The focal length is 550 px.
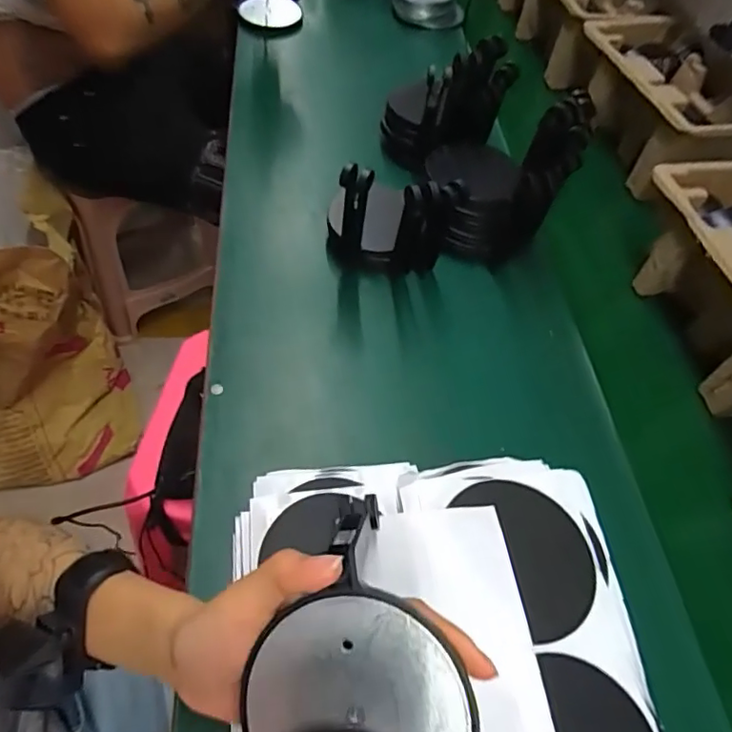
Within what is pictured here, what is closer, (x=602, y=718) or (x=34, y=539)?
(x=602, y=718)

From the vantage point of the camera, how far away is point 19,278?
78.9 centimetres

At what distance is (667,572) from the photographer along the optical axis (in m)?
0.503

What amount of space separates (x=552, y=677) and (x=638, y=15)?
0.777m

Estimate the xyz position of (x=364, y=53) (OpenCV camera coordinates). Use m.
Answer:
(-0.005, -0.492, 0.837)

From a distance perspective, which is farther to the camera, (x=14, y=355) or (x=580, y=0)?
(x=14, y=355)

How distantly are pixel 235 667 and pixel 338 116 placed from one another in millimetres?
737

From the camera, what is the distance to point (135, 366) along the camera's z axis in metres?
1.295

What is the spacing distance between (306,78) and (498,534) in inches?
27.21

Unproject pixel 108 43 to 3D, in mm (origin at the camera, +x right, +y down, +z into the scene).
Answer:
(-358, -447, 696)

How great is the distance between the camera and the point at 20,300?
2.701 feet

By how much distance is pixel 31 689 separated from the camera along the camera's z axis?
279 millimetres

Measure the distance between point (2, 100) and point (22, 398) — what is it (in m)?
0.574

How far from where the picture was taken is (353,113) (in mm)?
797

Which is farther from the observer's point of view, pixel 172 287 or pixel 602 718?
pixel 172 287

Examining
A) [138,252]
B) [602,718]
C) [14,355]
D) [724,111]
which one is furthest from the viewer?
[138,252]

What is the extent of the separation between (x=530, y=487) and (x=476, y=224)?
27.0 cm

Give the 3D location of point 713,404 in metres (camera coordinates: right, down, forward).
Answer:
(0.299, 0.031, 0.524)

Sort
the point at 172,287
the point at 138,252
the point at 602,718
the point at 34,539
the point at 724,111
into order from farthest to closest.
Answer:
the point at 138,252 → the point at 172,287 → the point at 724,111 → the point at 34,539 → the point at 602,718

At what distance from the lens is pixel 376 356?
0.572 m

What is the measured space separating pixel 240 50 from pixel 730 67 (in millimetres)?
609

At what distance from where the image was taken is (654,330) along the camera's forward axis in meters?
0.599

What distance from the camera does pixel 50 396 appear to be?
1062mm
